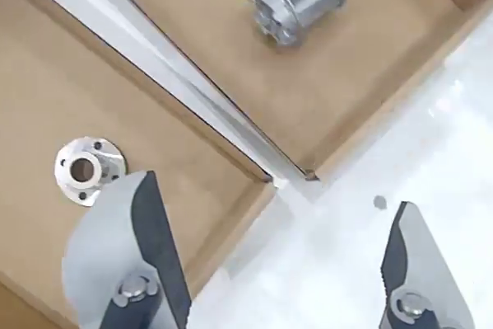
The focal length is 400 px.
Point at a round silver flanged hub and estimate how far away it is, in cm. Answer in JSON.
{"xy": [90, 171], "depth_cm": 31.9}
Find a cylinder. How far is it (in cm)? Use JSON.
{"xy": [298, 0], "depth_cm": 27.8}
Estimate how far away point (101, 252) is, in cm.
9.5
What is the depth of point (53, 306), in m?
0.330
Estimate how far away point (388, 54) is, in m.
0.328
